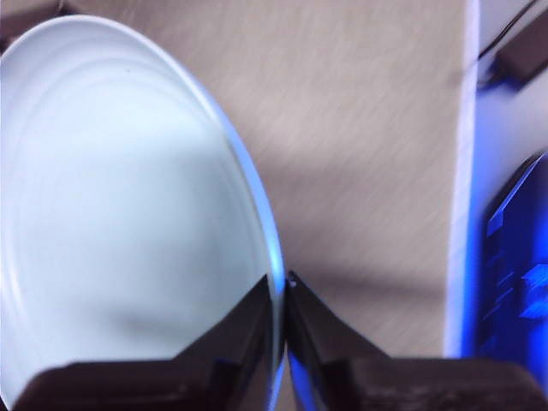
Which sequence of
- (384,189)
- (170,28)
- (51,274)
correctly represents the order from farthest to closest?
(170,28) → (384,189) → (51,274)

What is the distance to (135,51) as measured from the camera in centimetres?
14.5

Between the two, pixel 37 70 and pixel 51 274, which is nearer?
pixel 37 70

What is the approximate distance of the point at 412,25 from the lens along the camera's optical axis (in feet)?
0.818

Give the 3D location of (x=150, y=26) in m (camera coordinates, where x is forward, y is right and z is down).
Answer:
(0.349, -0.116, -0.160)

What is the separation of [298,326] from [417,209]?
16.0 cm

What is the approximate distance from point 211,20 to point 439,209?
0.234 meters

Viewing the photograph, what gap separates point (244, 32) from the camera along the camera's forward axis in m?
0.305

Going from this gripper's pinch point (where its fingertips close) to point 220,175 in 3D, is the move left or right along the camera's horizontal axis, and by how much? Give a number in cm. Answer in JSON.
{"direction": "left", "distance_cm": 2.2}

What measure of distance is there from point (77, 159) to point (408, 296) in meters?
0.192

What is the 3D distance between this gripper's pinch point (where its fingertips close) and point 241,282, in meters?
0.018

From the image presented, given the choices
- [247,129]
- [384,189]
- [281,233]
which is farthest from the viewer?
[247,129]

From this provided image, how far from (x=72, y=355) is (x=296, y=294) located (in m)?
0.143

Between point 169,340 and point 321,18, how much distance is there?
233 mm

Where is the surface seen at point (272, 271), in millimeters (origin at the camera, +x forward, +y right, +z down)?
(117, -2, 20)

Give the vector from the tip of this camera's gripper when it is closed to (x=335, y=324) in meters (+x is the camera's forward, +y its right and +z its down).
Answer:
(-0.040, 0.013, 0.001)

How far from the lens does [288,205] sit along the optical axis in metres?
0.268

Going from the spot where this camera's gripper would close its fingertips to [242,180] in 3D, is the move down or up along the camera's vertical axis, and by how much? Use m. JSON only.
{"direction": "up", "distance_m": 0.035}

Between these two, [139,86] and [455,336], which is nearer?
[139,86]

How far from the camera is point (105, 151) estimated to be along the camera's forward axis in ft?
0.567

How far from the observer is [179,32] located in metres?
0.334

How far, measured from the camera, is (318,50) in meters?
0.275

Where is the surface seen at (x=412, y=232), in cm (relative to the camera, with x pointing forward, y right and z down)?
(23.3, 7.9, 1.6)

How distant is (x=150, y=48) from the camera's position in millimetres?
137

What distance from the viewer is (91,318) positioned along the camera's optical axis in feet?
0.621

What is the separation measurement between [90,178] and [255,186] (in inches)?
3.98
